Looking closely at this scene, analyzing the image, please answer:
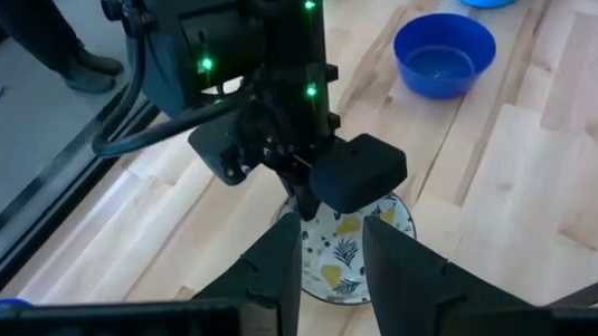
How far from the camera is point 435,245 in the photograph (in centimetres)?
36.0

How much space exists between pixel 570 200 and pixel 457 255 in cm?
13.2

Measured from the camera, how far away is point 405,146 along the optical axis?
0.423 meters

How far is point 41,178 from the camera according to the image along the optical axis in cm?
161.9

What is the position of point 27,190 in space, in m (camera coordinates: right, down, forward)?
(-1.202, 0.099, 1.599)

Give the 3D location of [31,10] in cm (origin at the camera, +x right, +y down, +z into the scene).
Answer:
(-111.1, -65.6, 150.1)

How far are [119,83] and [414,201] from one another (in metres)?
1.878

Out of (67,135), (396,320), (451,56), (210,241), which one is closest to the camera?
(396,320)

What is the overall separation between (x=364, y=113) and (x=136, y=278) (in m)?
0.326

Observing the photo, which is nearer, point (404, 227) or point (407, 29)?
point (404, 227)

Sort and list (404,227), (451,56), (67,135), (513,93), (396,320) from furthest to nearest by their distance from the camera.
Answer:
(67,135) > (451,56) > (513,93) > (404,227) > (396,320)

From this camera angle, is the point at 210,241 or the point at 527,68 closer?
the point at 210,241

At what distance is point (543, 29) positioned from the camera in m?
0.483

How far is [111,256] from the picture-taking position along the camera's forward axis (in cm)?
40.8

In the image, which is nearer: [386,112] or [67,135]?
[386,112]

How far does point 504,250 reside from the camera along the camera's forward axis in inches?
13.66

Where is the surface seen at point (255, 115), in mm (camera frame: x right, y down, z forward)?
(-30, -36, 251)

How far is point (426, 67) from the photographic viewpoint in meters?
0.479

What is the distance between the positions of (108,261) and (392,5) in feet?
1.727

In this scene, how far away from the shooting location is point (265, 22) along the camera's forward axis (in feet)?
0.718

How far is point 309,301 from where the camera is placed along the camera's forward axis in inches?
13.82

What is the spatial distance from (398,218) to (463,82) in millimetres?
197

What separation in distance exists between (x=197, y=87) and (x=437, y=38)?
0.394 metres
